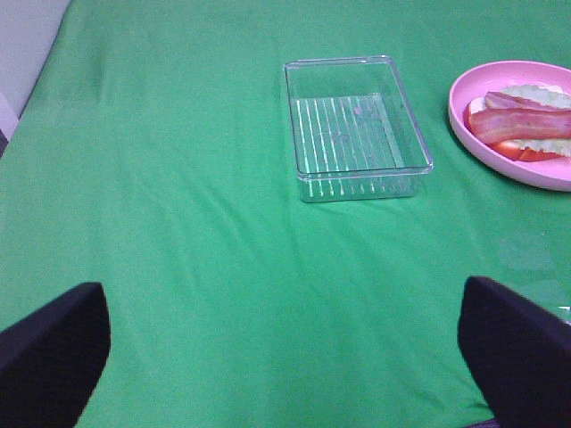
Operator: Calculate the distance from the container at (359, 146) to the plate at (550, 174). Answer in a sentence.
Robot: A straight line from the container at (359, 146) to the plate at (550, 174) would be 203 millimeters long.
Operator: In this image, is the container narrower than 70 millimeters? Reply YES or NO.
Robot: NO.
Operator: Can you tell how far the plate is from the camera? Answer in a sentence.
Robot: Judging by eye, the plate is 477 millimeters from the camera.
